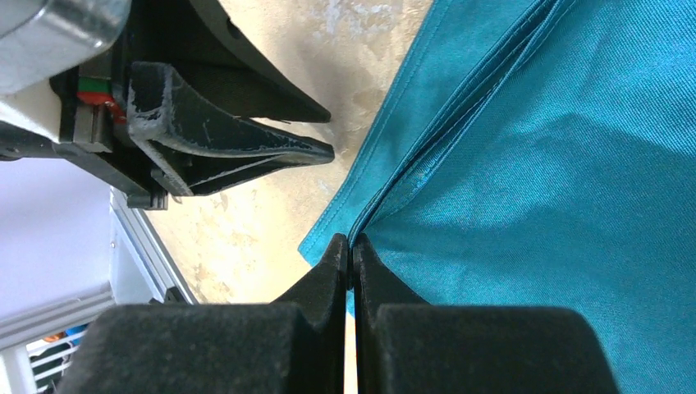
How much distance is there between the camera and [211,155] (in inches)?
5.07

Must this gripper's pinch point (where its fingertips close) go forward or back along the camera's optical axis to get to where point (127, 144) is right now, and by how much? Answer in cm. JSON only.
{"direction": "back", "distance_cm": 2.1}

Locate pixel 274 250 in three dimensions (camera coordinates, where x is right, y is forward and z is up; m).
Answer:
(-0.064, 0.284, -0.038)

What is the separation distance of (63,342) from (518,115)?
0.79 metres

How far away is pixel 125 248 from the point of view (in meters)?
0.54

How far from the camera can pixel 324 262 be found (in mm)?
107

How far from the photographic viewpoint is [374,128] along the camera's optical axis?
0.19 m

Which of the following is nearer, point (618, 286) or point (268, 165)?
point (618, 286)

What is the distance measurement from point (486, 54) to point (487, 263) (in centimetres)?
9.1

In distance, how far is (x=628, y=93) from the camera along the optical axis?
0.385 feet

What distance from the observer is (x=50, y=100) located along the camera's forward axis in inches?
3.65

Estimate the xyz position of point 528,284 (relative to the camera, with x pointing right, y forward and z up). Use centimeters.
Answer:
(7.7, 15.6, -3.6)

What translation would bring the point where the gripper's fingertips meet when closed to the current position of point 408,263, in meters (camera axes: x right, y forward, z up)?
(0.030, 0.042, -0.017)

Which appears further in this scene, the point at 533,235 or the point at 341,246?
the point at 533,235

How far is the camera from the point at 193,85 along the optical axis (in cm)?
16.1

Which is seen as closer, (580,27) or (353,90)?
(580,27)

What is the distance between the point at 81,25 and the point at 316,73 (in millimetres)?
169

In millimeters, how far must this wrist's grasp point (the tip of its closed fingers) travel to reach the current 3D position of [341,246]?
26

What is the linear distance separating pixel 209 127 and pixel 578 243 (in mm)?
146

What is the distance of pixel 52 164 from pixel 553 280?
1.801 ft

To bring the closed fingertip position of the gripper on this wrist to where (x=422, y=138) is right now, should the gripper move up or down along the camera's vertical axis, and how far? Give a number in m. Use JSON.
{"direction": "up", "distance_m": 0.046}

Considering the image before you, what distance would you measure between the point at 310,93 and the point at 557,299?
0.563ft

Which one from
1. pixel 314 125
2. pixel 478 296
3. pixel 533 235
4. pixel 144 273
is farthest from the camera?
pixel 144 273

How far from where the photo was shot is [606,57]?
120mm

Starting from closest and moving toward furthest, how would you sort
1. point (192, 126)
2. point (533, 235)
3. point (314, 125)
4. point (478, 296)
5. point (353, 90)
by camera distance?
1. point (192, 126)
2. point (533, 235)
3. point (478, 296)
4. point (353, 90)
5. point (314, 125)

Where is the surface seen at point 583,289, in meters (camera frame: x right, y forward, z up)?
(0.093, 0.143, -0.035)

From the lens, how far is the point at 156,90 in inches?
3.89
